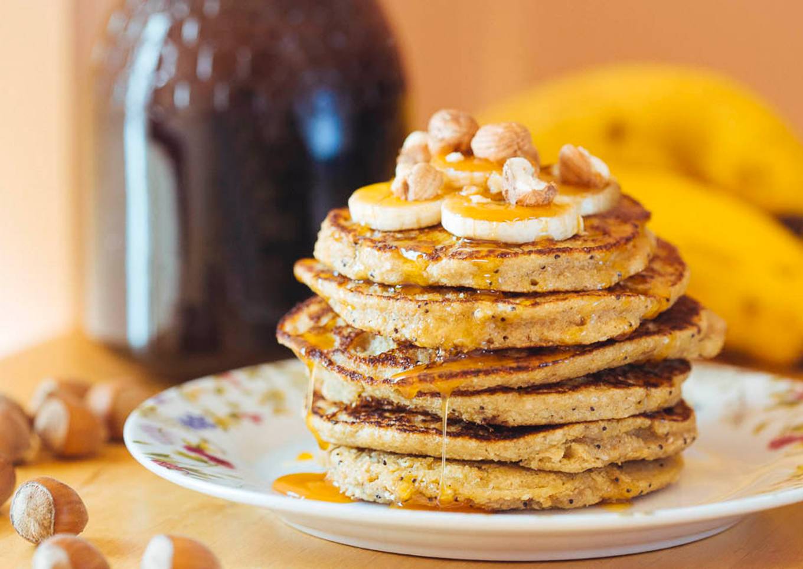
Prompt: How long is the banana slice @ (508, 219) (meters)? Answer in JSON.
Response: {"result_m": 0.032}

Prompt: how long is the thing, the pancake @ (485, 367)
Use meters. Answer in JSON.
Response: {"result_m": 0.100}

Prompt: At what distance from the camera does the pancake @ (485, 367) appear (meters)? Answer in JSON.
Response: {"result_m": 0.344}

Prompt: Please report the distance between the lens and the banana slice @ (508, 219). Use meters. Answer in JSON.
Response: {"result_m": 0.351}

